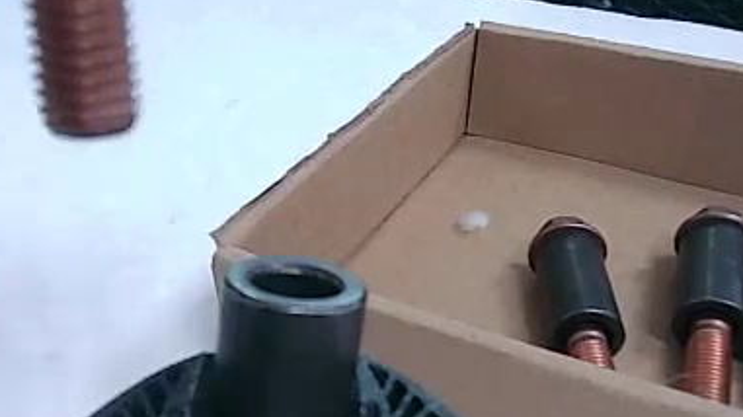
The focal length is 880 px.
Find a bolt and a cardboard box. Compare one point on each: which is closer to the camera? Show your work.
Bolt: at (566, 250), depth ≈ 22.9 cm
Cardboard box: at (527, 127), depth ≈ 30.0 cm
Compare the depths: 22.9 < 30.0
Answer: bolt
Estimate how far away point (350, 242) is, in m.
0.257
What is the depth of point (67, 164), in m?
0.336
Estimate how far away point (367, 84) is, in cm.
38.3
